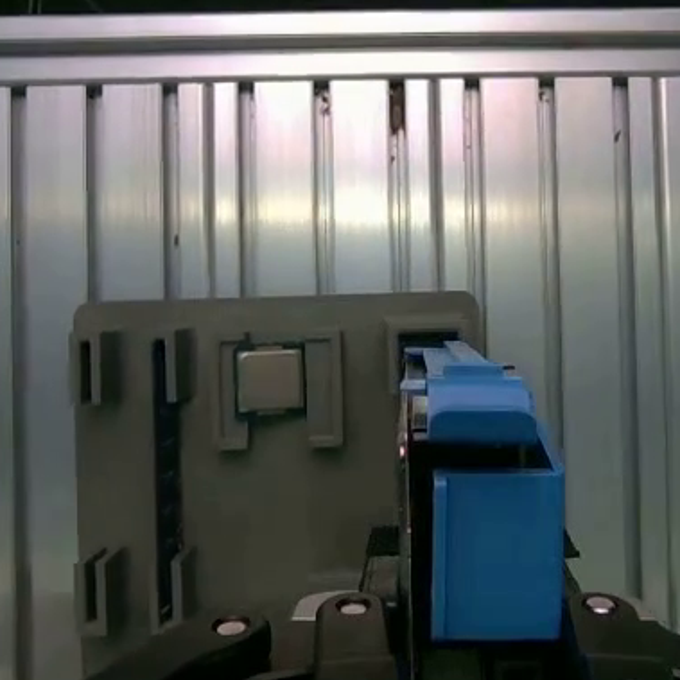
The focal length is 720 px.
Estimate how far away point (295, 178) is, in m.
0.377
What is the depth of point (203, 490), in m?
0.362
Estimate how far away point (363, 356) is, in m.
0.364
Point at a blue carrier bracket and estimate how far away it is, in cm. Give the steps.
Pixel: (499, 510)
Edges: (433, 499), (562, 484)
Size in the image = √((562 − 433)² + (499 − 484)²) = 130 px
Actual size ≈ 2.0 cm
Depth = focal length × actual size / size in the image = 720 × 2.0 / 130 = 11.1 cm
